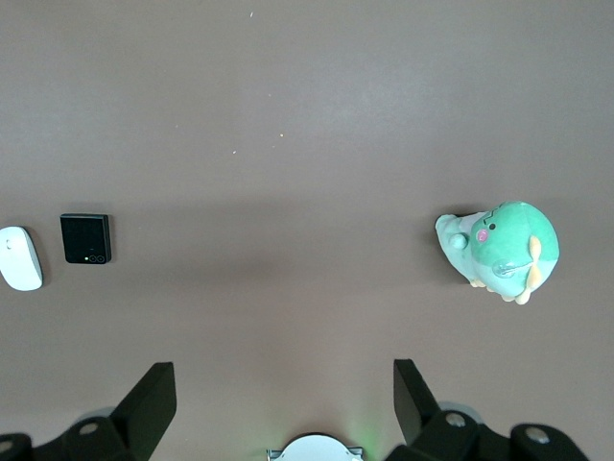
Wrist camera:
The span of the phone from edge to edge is 0.077 metres.
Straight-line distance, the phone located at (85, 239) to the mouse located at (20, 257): 0.115 metres.
